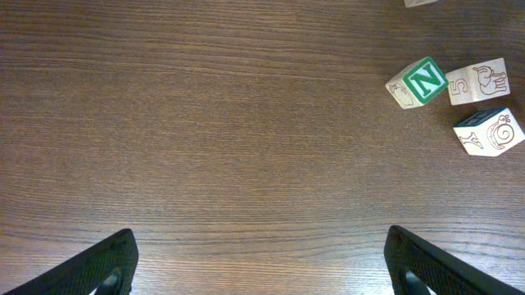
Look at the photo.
Which side would I find the cube at x=489, y=132 on relative to my fingers, left or right?
a: left
b: right
Answer: b
how far till the fingertips are even with the cube at x=489, y=132
a: 229 millimetres
b: 392 millimetres
c: 134 millimetres
Answer: c
